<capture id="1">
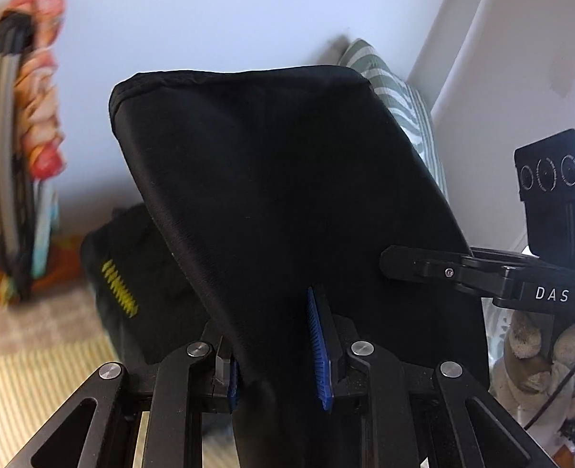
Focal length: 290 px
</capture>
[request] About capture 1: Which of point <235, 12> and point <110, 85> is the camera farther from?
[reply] point <235, 12>
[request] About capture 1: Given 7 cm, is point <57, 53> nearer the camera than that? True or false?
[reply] False
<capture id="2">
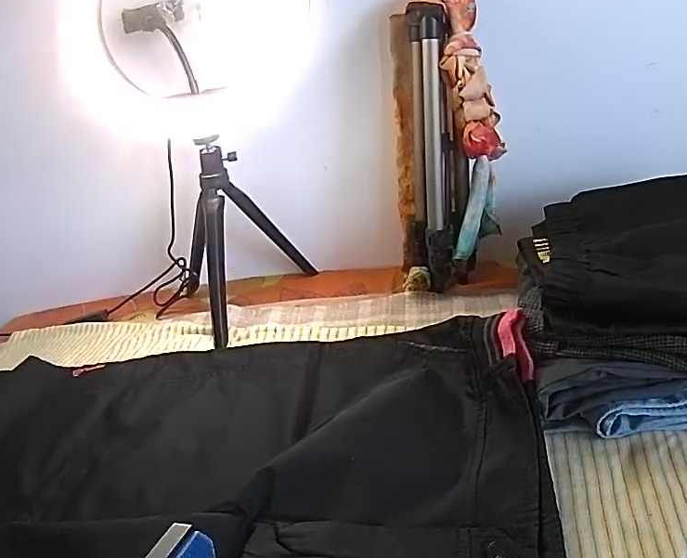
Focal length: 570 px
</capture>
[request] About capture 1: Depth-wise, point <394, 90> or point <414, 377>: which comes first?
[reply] point <414, 377>
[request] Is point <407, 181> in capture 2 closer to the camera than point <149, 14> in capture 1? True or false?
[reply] False
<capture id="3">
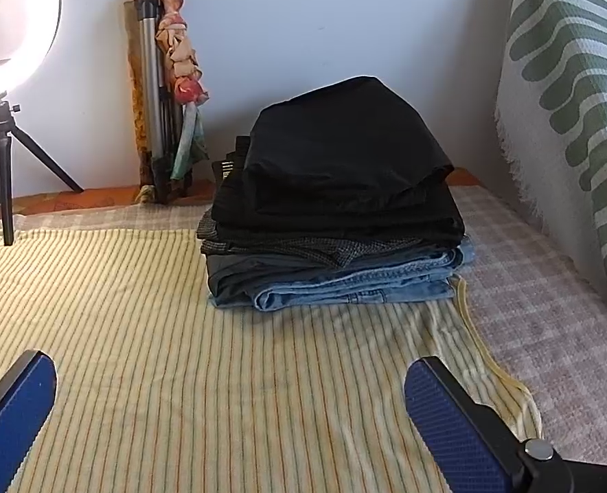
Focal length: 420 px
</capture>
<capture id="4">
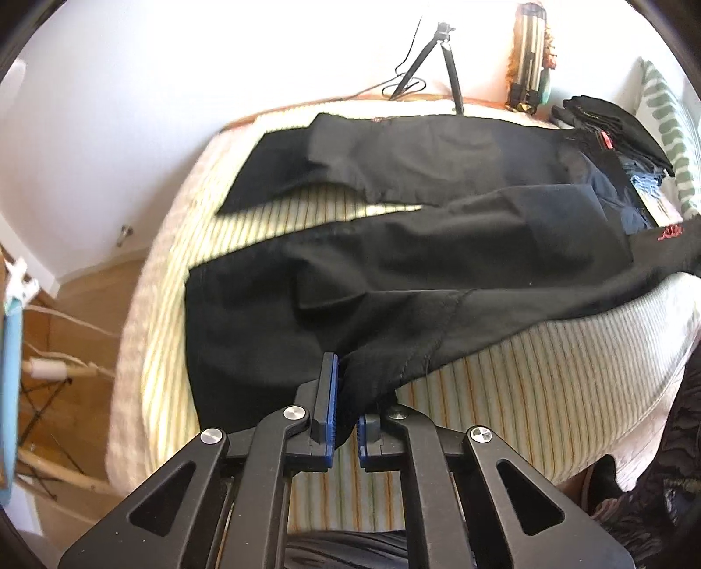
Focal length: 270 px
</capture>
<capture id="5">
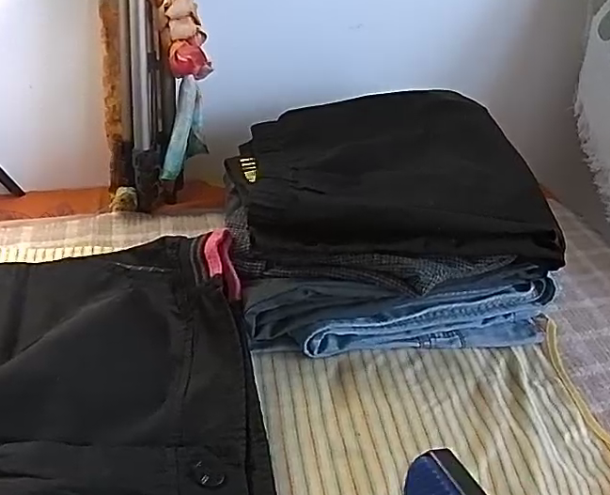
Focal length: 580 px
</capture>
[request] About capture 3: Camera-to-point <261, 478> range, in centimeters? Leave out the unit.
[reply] 32.1
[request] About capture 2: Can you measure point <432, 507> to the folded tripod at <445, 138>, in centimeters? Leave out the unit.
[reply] 38.1
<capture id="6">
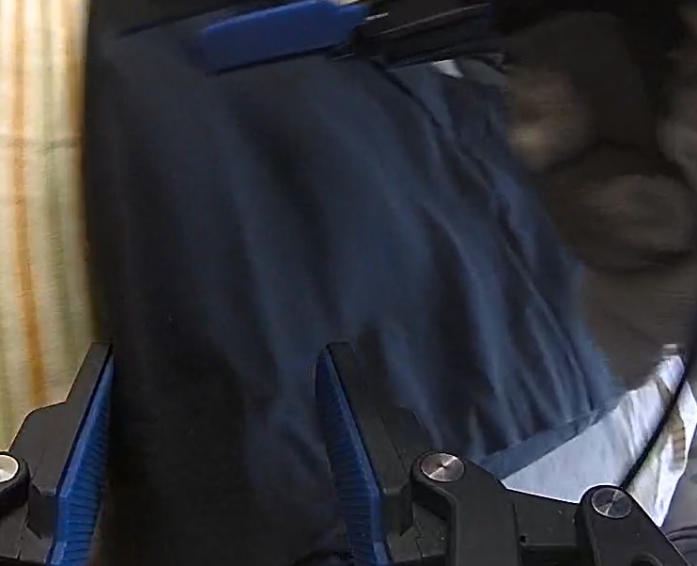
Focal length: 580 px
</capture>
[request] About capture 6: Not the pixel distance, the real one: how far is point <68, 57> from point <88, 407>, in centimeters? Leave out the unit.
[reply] 12.8
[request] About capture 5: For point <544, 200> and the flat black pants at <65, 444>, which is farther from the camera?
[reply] point <544, 200>
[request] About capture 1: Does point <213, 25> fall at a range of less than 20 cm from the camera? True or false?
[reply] False
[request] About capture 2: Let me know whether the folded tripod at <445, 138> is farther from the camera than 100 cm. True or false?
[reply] False
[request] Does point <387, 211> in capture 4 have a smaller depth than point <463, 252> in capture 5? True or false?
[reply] True
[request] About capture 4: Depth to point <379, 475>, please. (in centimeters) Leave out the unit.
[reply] 12.6
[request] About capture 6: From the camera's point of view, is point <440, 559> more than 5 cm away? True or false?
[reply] True
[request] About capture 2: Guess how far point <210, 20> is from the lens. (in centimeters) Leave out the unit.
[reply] 57.5
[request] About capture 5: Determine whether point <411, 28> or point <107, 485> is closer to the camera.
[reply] point <107, 485>
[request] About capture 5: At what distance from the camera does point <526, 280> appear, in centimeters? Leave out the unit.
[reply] 46.0
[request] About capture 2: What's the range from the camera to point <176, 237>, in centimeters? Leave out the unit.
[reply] 75.4
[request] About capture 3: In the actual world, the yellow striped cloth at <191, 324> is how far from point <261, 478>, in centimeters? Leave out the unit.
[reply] 18.4
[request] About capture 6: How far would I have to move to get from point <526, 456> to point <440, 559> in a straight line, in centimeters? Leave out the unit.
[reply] 19.9
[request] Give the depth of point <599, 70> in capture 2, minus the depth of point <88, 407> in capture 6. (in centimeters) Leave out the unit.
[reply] 48.9
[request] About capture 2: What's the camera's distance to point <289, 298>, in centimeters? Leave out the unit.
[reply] 66.6
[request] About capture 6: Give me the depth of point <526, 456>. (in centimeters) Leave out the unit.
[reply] 25.3
